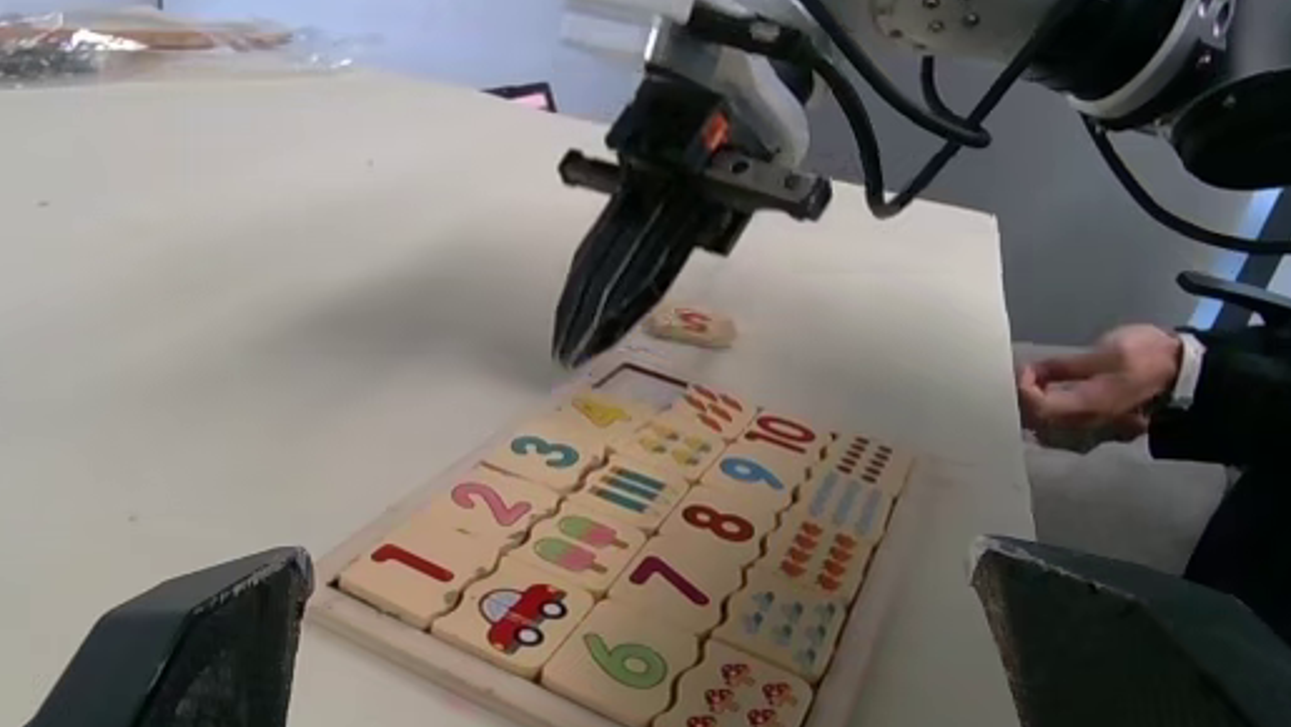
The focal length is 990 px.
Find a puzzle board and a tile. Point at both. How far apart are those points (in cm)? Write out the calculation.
Puzzle board: pixel (648, 575), depth ≈ 26.2 cm
Tile: pixel (620, 668), depth ≈ 22.8 cm
Gap in the image plane ≈ 2.0 cm
Depth gap = 26.2 - 22.8 = 3.4 cm
Distance = sqrt(gap in the image plane^2 + depth gap^2) = sqrt(2.0^2 + 3.4^2) = 3.9 cm
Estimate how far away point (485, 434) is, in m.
0.320
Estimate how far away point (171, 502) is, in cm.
26.0
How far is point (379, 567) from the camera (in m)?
0.246
